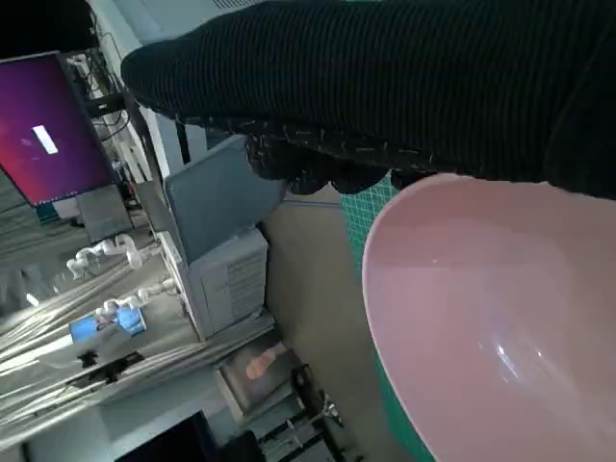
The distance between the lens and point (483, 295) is 0.203 meters.
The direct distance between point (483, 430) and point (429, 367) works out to 0.038 meters.
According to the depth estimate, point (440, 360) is 0.210 meters from the camera.
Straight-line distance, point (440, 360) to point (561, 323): 0.061 meters.
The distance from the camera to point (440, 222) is 0.170 meters.
